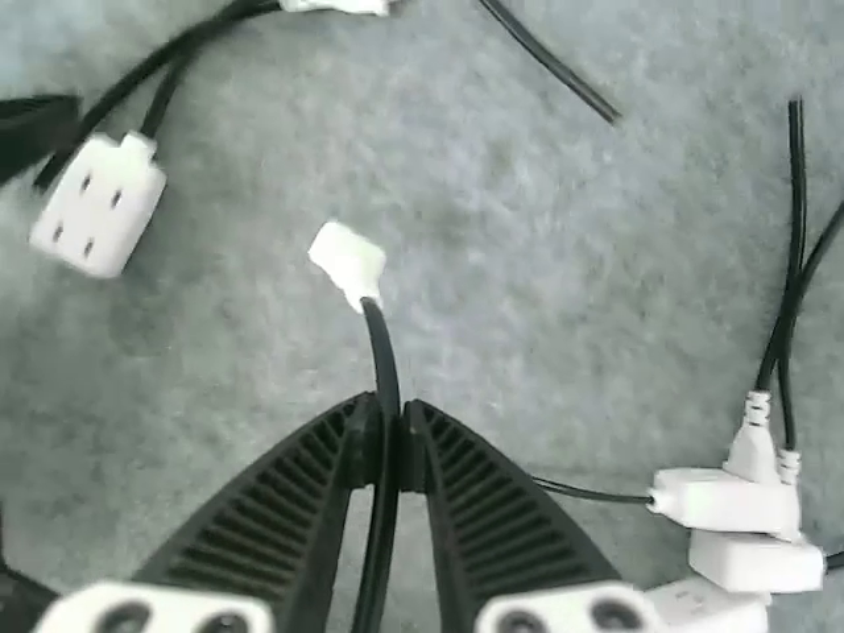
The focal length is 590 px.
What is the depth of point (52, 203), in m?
0.225
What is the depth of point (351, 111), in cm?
24.6
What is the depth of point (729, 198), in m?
0.259
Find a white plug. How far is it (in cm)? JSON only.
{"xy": [92, 223], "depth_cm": 22.8}
